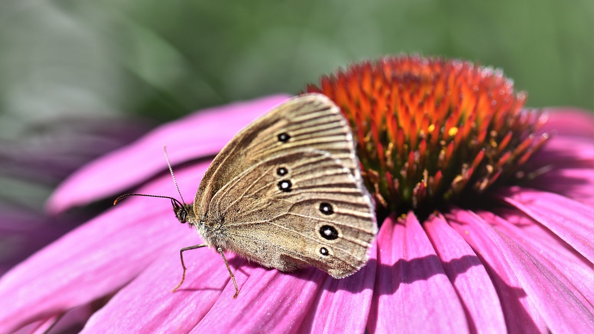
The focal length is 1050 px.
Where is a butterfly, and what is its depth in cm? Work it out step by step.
Location: (287, 194)
Edge pixels: (181, 250), (359, 165)
Apparent span = √((359 − 181)² + (250 − 165)²) = 197 px
Real span ≈ 2.3 cm
Distance = focal length × real span ÷ apparent span = 1050 × 2.3 ÷ 197 = 12.3 cm
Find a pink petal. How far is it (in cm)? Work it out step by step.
Location: (151, 155)
Edge pixels: (47, 205), (287, 96)
Apparent span = √((287 − 47)² + (205 − 96)²) = 264 px
Real span ≈ 3.9 cm
Distance = focal length × real span ÷ apparent span = 1050 × 3.9 ÷ 264 = 15.5 cm
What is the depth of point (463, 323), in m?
0.110
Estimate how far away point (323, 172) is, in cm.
12.1
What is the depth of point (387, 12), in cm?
21.8
